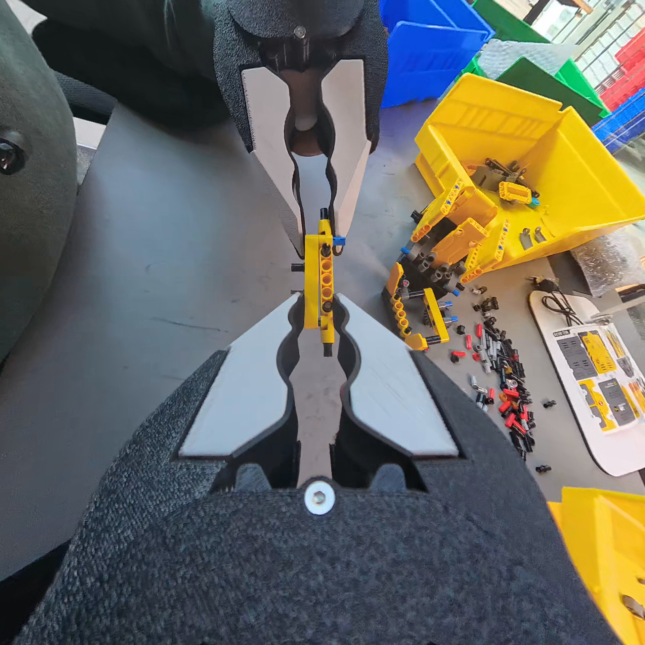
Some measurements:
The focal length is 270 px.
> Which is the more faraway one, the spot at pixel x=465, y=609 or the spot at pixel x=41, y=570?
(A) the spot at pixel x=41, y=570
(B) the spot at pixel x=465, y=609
(A)
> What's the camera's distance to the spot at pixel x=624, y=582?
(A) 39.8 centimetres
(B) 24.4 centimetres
(B)
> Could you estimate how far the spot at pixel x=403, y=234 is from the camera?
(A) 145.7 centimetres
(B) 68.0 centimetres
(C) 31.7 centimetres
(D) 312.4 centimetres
(C)
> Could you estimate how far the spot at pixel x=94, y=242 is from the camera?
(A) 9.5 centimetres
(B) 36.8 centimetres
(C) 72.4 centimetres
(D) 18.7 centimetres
(D)
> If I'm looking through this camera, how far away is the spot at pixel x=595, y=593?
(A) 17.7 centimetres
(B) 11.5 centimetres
(A)
